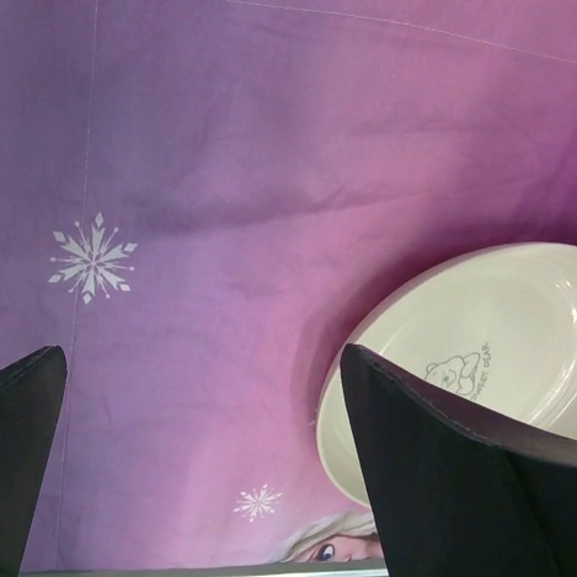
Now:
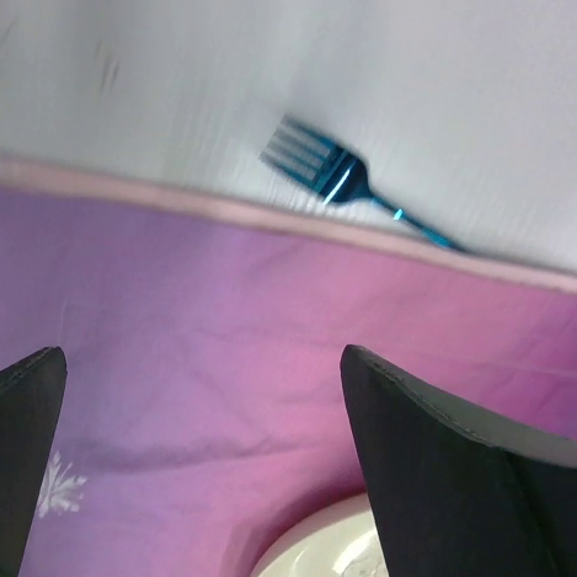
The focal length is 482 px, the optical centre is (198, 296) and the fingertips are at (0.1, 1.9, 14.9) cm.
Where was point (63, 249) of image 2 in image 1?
out of view
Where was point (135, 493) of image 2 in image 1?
[193, 265]
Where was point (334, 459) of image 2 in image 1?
[414, 217]
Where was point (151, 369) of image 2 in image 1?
[203, 88]
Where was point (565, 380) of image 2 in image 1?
out of view
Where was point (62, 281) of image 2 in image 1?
out of view
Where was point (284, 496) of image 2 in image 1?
[360, 272]
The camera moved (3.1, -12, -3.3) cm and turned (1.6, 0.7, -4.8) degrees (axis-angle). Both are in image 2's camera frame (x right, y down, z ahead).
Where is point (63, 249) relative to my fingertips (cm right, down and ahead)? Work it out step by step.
Match in image 1: out of view, so can't triangulate
Estimated depth ≈ 20.8 cm
Right of the camera = (x - centre x) · depth / focal length = (63 - 198) · 20.8 / 482 = -5.8 cm
Down from the camera = (y - centre y) · depth / focal length = (249 - 296) · 20.8 / 482 = -2.0 cm
Offset = (right, down, depth) - fingertips = (-5.8, -2.0, 20.8) - (0.1, 1.9, 14.9) = (-5.9, -3.9, 5.9) cm
Is that point where the fingertips would close? no
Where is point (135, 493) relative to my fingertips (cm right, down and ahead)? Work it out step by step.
Match in image 1: (193, 265)
Lens distortion: small
With the camera's turn undone = (193, 265) rotated by (-1.6, -0.7, 4.8) degrees = (189, 278)
Shift in y = 278 - 493 = -215 px
Pixels from centre = 278 - 296 = -18 px
Depth = (focal length · move down - pixels from centre · move ahead) / shift = (482 · (-12) - (-18) · (-3.3)) / (-215) = (-5784 - 59.4) / (-215) = -5843.4 / (-215) = 27.2 cm
Right of the camera = (x - centre x) · depth / focal length = (135 - 198) · 27.2 / 482 = -3.6 cm
Down from the camera = (y - centre y) · depth / focal length = (493 - 296) · 27.2 / 482 = 11.1 cm
Offset = (right, down, depth) - fingertips = (-3.6, 11.1, 27.2) - (0.1, 1.9, 14.9) = (-3.7, 9.2, 12.3) cm
Is that point where the fingertips would close? no
